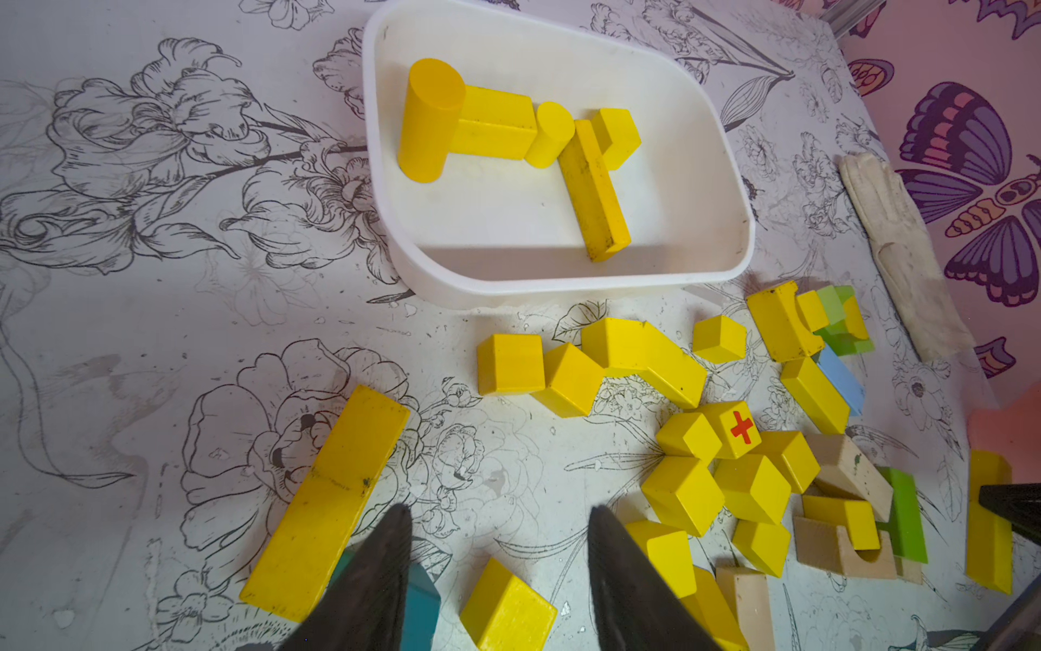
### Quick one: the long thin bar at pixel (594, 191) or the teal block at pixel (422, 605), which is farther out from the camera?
The long thin bar.

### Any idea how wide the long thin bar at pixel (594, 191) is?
3.0 cm.

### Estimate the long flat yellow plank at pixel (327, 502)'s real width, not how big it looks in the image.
3.0 cm.

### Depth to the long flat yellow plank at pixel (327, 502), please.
16.4 cm.

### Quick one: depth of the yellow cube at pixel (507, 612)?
16.5 cm.

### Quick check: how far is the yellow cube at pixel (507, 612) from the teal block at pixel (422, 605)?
4.2 cm.

